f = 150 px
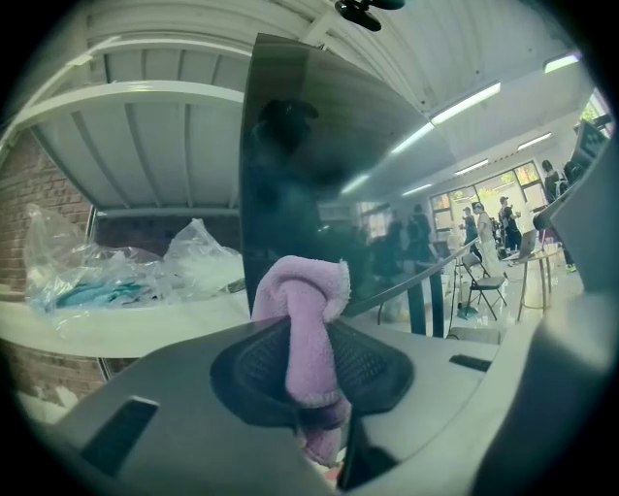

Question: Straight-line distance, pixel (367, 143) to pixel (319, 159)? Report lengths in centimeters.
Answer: 11.5

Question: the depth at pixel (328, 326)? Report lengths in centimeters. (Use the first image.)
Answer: 10.6

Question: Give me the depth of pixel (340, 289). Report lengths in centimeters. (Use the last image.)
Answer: 10.9

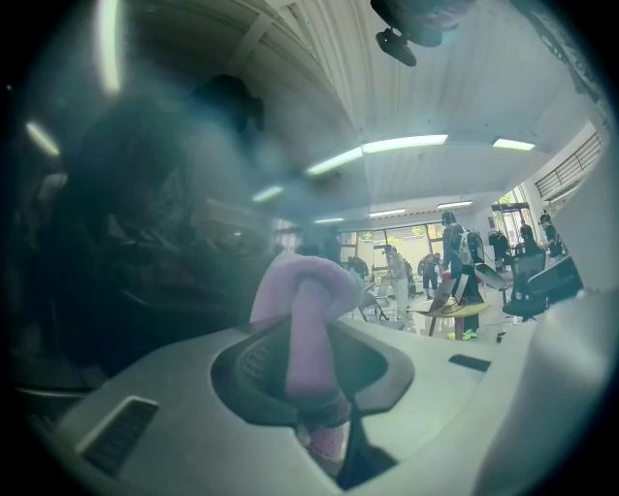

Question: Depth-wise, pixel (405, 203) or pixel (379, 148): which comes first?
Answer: pixel (379, 148)

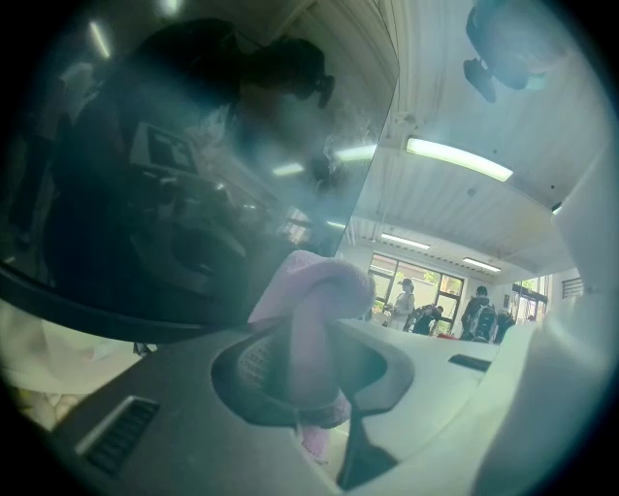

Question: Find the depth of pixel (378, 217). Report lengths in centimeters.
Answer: 338.4

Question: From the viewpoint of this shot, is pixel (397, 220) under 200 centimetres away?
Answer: No

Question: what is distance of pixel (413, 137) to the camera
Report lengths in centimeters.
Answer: 103.8

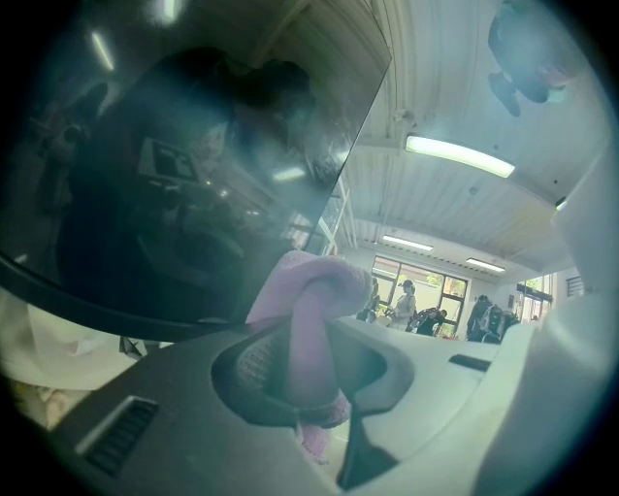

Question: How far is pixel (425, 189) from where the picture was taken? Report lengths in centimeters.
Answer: 199.0

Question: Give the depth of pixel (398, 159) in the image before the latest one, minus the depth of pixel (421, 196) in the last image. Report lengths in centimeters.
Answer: -42.9

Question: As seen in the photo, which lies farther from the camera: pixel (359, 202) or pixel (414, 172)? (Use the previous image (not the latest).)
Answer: pixel (359, 202)

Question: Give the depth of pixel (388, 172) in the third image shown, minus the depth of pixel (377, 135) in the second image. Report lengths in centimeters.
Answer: 28.5

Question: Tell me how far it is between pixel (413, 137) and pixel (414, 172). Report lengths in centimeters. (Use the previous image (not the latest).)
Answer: 102.4

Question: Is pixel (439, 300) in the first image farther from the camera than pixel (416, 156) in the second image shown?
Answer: No

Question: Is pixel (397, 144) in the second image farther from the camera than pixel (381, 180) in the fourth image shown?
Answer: No

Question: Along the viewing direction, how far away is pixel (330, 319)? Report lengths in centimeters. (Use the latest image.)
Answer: 9.1

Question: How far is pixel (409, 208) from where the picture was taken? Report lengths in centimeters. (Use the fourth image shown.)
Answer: 267.3

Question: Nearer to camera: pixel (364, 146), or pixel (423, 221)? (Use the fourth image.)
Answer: pixel (364, 146)

